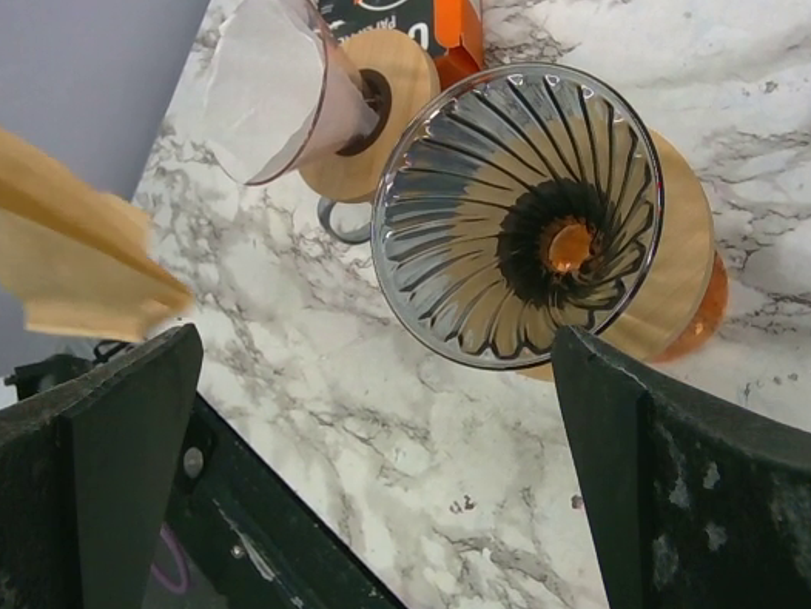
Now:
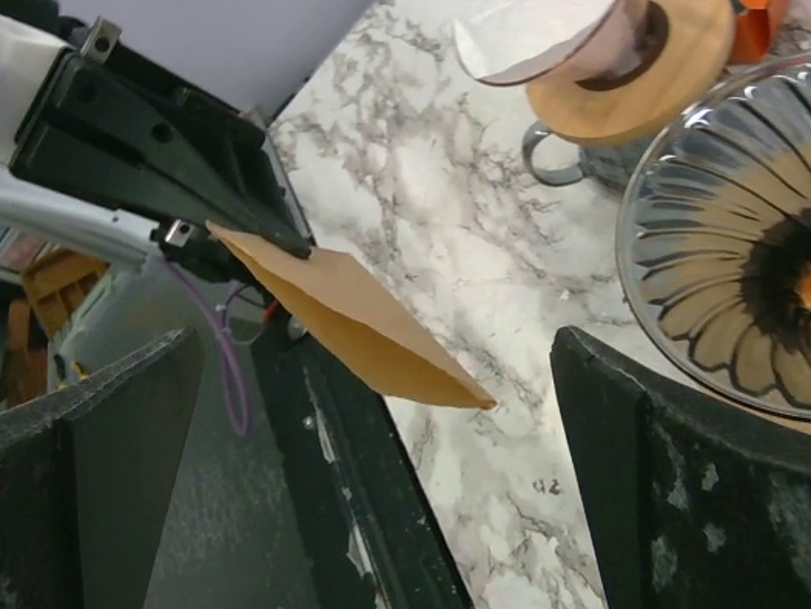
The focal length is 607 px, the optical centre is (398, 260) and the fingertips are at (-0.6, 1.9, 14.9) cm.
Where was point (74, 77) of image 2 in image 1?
out of view
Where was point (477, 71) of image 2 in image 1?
[242, 178]
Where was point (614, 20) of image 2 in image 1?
[332, 99]
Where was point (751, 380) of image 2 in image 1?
[507, 347]
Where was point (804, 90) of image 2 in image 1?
[462, 117]
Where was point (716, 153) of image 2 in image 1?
[427, 182]
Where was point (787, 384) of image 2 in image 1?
[532, 339]
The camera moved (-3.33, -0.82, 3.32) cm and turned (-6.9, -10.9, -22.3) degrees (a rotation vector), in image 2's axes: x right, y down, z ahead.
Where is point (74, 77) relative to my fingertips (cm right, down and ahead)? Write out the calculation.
Same point in image 1: out of view, so can't triangulate
Estimated depth ≈ 23.9 cm
Right of the camera ≈ -12.9 cm
Down from the camera ≈ -7.3 cm
Offset = (right, down, depth) - fingertips = (-12.9, -7.3, 23.9) - (-0.6, 1.9, 14.9) = (-12.3, -9.2, 9.0) cm
Between the fingers? no
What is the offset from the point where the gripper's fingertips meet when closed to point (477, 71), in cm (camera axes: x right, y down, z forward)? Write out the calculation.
Same point in image 1: (242, 178)
Lens distortion: small
Without the rotation = (242, 178) rotated by (6.9, 10.9, 22.3) degrees = (412, 75)
Disparity in x = 412 - 477 = -65 px
Pixels from centre = 412 - 398 = 14 px
Depth = (focal length · move right - pixels from centre · move ahead) / disparity = (607 · (-3.33) - 14 · 3.32) / (-65) = (-2021.31 - 46.48) / (-65) = -2067.79 / (-65) = 31.8 cm
Right of the camera = (x - centre x) · depth / focal length = (477 - 398) · 31.8 / 607 = 4.1 cm
Down from the camera = (y - centre y) · depth / focal length = (71 - 260) · 31.8 / 607 = -9.9 cm
Offset = (right, down, depth) - fingertips = (4.1, -9.9, 31.8) - (-0.6, 1.9, 14.9) = (4.7, -11.8, 16.9) cm
Between the fingers? no
